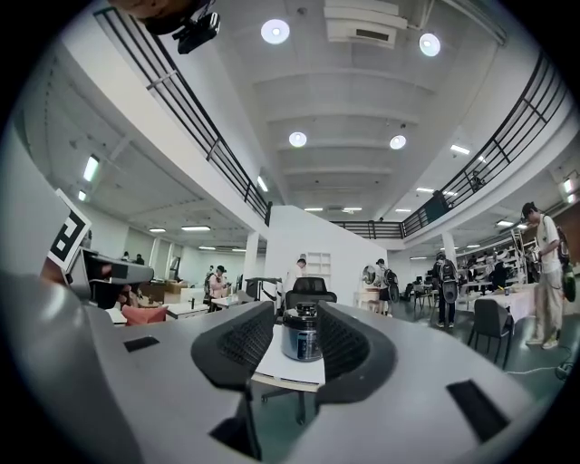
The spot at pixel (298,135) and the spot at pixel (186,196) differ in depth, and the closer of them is the spot at pixel (186,196).
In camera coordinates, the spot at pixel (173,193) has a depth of 8.4ft.
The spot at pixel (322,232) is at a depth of 15.2ft.
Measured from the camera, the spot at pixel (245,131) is 11.9ft away.
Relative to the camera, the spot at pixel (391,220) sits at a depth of 19.9ft.
